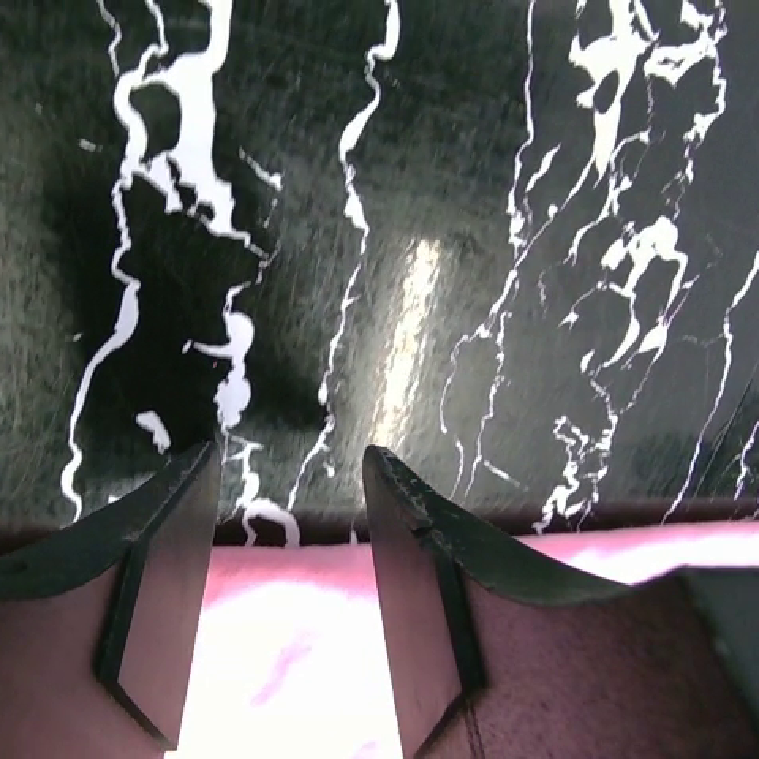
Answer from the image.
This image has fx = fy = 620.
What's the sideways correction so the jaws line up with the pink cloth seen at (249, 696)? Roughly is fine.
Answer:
Close to 0.01 metres to the left.
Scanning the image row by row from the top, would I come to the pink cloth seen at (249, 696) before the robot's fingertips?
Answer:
No.
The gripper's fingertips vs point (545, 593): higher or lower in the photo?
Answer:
In the photo, the gripper's fingertips appear higher than point (545, 593).
